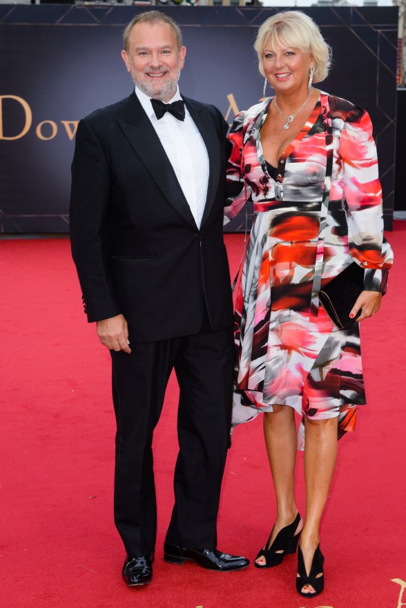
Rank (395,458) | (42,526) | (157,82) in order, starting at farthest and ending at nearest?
(395,458) → (42,526) → (157,82)

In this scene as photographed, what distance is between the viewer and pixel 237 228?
446 inches

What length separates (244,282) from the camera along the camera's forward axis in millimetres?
2776

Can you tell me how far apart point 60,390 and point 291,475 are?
2.27m

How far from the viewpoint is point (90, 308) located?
8.47 ft

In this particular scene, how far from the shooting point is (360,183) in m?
2.57

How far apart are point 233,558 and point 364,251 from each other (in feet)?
3.56

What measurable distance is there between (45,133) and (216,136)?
860 centimetres

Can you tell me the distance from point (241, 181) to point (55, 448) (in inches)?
67.5

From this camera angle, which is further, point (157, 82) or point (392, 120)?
point (392, 120)

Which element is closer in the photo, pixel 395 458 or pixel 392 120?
pixel 395 458

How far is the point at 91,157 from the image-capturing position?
2504 millimetres

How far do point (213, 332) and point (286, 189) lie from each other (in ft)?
1.68

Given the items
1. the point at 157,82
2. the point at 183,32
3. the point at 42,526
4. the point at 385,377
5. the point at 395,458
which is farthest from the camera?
the point at 183,32

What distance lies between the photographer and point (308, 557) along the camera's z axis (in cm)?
263

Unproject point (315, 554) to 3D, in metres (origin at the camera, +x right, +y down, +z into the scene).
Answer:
(0.35, 0.78, 2.65)

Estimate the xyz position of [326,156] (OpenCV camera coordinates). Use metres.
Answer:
(0.38, -0.45, 2.57)

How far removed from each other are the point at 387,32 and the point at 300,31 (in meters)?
8.68

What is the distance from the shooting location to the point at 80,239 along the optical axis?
2547mm

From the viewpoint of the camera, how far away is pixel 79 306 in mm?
7137

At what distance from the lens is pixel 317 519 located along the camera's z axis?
267 cm

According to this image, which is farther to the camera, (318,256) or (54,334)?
(54,334)

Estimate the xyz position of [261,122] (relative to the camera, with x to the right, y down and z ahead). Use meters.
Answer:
(0.19, -0.59, 2.73)
